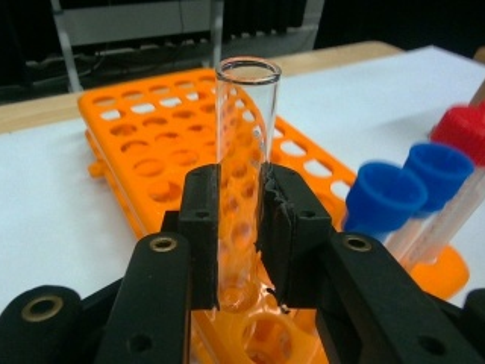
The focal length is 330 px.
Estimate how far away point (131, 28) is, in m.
1.548
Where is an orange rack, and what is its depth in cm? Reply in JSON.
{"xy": [149, 116], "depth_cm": 23.3}
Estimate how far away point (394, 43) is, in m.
1.144
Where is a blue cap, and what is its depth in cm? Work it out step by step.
Location: (440, 164)
Endpoints: (410, 156), (455, 192)
Size in the image = √((455 - 410)² + (192 - 156)²) = 58 px
True size ≈ 1.5 cm
Depth = focal length · true size / size in the image = 330 · 1.5 / 58 = 8.5 cm
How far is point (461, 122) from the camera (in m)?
0.097
